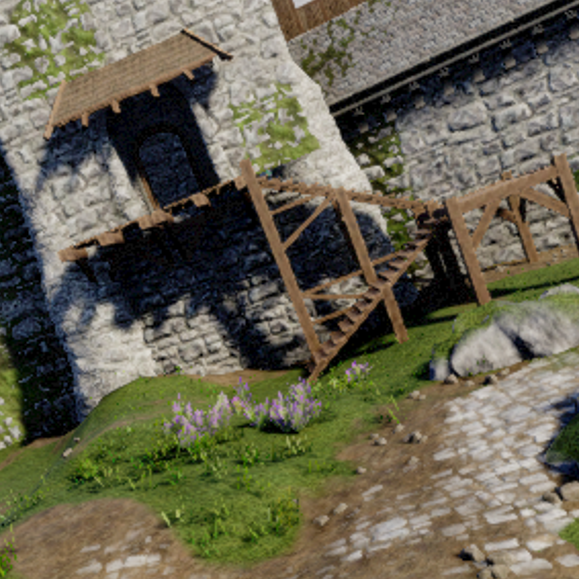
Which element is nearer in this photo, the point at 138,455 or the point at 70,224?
the point at 138,455

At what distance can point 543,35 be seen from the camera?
73.9ft

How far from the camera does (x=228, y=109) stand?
2168 cm

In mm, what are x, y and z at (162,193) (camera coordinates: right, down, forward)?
(-5754, -4176, 29657)

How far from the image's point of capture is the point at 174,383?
2038 centimetres

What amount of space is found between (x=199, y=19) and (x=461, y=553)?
18940 millimetres

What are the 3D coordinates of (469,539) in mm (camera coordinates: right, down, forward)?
(2085, 2929, 7502)

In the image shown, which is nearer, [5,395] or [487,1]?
[487,1]

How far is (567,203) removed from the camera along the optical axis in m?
18.2

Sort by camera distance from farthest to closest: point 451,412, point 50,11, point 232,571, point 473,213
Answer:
point 473,213 > point 50,11 > point 451,412 > point 232,571

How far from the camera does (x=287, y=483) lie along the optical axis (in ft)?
36.5

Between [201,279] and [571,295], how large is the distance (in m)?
11.8

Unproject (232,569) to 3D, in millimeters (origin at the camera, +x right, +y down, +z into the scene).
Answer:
(-792, 3863, 8581)

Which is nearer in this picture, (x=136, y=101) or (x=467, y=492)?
(x=467, y=492)

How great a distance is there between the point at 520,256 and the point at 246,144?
10.3 metres

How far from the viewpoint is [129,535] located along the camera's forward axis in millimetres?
9962

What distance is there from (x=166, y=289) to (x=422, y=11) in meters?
12.4

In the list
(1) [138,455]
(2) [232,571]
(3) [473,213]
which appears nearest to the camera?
(2) [232,571]

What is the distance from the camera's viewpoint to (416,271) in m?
24.6

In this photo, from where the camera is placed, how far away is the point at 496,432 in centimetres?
1080

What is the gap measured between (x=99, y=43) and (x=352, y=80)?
8.51 m

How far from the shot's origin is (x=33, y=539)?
35.2 feet

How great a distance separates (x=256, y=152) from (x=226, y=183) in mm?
2300
